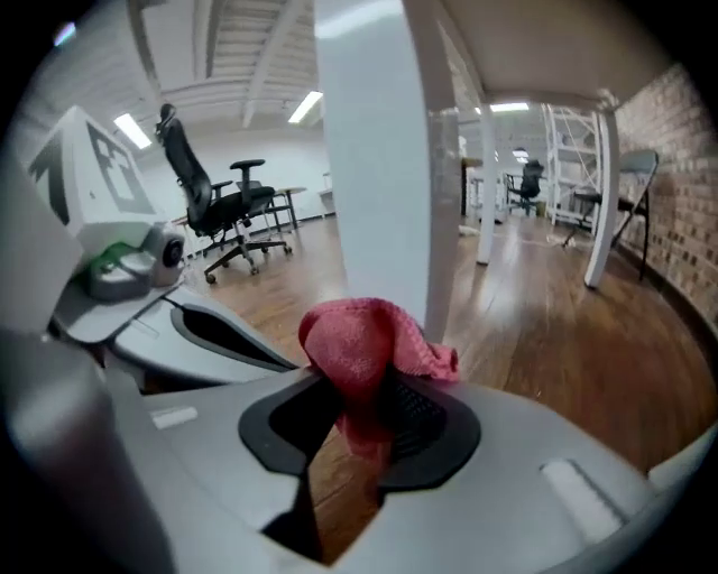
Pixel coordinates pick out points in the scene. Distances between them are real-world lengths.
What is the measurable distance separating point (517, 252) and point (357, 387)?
1071 millimetres

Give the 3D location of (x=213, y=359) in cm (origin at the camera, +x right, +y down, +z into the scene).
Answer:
(-7.3, 3.7, 6.3)

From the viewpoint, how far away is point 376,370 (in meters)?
0.091

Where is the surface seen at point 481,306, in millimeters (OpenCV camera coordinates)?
(332, 64, 412)

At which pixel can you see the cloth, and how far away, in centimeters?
(361, 346), 8.8 centimeters

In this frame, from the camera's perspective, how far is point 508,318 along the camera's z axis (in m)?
0.346

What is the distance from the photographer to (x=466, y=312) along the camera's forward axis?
0.404 metres

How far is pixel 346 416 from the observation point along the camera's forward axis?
0.327 ft

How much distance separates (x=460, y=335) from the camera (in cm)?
33.7

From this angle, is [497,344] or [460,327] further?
[460,327]

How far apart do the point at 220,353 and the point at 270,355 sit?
0.117ft

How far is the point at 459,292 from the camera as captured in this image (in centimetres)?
49.5

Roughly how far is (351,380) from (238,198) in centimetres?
133.0

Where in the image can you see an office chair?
[213,202]

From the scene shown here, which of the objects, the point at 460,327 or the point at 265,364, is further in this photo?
the point at 460,327

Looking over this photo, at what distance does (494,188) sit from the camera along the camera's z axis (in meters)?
0.512

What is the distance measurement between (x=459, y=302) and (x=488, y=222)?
1.350ft

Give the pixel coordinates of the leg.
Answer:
(376, 167)

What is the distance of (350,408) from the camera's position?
0.321 ft

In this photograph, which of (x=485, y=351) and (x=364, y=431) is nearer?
(x=364, y=431)
